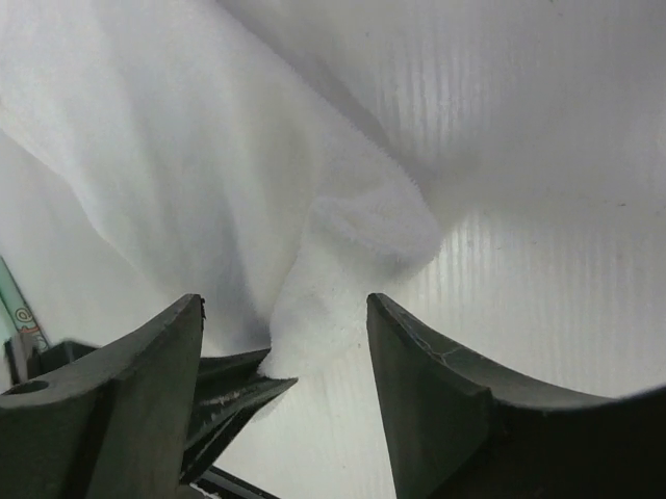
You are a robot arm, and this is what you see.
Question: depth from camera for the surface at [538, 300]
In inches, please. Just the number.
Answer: 6.9

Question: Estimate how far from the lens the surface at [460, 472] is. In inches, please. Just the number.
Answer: 2.9

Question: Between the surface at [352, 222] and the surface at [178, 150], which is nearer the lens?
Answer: surface at [352, 222]

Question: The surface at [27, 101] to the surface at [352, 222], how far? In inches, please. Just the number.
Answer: 10.6

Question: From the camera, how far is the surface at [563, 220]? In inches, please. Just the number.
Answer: 6.2

